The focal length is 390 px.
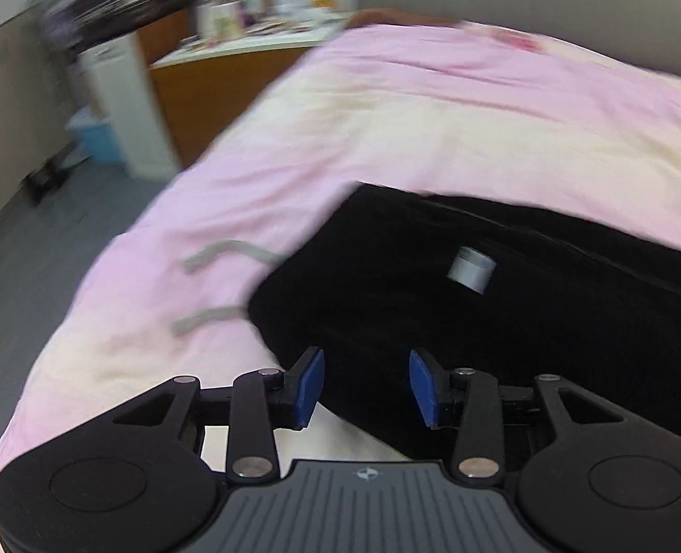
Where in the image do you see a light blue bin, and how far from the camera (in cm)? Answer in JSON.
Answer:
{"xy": [97, 135], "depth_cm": 166.8}

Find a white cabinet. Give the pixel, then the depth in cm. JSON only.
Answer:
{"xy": [121, 100], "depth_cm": 132.2}

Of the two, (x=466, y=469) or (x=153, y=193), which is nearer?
(x=466, y=469)

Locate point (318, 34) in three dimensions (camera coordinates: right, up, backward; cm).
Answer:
(-7.5, 72.2, -100.4)

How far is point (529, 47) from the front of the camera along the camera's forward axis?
74.4 centimetres

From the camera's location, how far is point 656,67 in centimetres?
68.6

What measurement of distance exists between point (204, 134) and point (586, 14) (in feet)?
4.383

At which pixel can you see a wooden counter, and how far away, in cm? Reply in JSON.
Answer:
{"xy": [200, 90], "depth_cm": 116.8}

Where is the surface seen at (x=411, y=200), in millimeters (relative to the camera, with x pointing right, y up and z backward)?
(58, 62, -314)

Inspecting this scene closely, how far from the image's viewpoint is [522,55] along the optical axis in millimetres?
691

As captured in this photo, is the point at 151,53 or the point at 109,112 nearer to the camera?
the point at 151,53

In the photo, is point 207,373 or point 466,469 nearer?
point 466,469

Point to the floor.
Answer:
(18, 249)

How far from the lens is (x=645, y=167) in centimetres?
43.2

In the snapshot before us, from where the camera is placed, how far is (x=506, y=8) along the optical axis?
808 millimetres

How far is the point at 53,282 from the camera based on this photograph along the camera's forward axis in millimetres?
1333

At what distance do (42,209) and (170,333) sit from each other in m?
2.161

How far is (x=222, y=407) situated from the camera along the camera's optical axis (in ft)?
0.303

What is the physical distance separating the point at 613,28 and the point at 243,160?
1.038 metres

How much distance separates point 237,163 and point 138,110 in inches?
47.39

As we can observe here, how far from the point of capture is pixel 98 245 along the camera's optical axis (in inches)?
56.03
